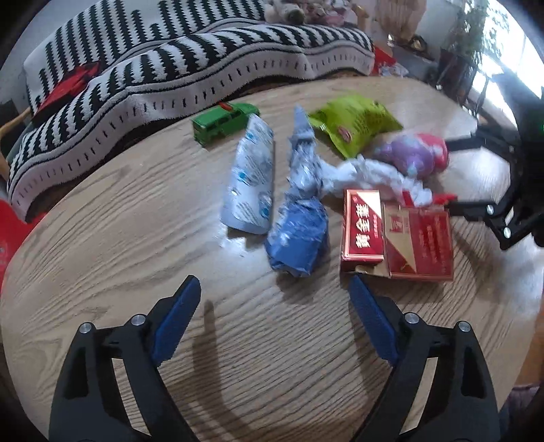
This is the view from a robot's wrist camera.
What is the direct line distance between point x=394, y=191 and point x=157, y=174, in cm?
21.6 cm
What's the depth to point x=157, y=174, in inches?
7.3 in
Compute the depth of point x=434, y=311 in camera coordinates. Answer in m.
0.115 m
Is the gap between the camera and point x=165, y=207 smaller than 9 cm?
nope
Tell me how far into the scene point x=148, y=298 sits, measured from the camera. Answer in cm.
12.6 cm
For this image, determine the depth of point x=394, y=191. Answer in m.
0.141 m
